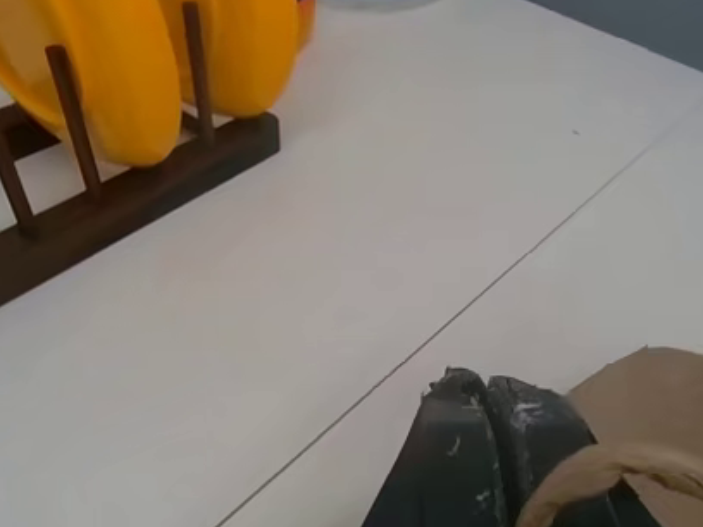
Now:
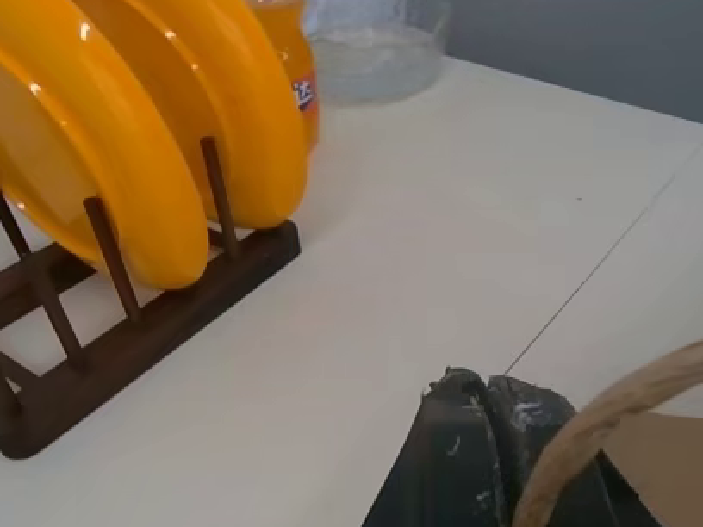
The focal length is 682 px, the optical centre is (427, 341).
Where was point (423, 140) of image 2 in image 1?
[421, 53]
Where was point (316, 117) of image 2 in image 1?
[311, 14]
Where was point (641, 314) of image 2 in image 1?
[624, 256]
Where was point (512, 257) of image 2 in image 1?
[499, 183]
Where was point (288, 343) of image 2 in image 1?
[256, 240]
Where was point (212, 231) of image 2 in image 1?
[187, 115]
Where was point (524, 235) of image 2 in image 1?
[515, 162]
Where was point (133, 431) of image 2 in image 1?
[82, 309]
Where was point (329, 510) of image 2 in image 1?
[281, 411]
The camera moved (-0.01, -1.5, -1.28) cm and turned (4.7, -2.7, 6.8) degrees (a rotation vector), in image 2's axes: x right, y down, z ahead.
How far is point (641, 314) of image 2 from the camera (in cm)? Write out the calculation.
In image 1: (624, 256)
Lens distortion: small
Without the rotation = (624, 256) rotated by (-4.7, 2.7, -6.8) degrees = (649, 287)
Shift in y = 287 − 314 = -27 px
Pixels from centre = 287 − 341 = -54 px
Depth = (focal length × move down − pixels from centre × move ahead) ÷ shift = (682 × (-1.5) − (-54) × (-1.28)) ÷ (-27) = (-1023 − 69.12) ÷ (-27) = -1092.12 ÷ (-27) = 40.4 cm
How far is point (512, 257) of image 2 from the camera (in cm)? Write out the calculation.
In image 1: (499, 183)
Lens distortion: small
Without the rotation = (499, 183) rotated by (-4.7, 2.7, -6.8) degrees = (514, 231)
Shift in y = 231 − 257 = -26 px
Pixels from centre = 231 − 341 = -110 px
Depth = (focal length × move down − pixels from centre × move ahead) ÷ shift = (682 × (-1.5) − (-110) × (-1.28)) ÷ (-26) = (-1023 − 140.8) ÷ (-26) = -1163.8 ÷ (-26) = 44.8 cm
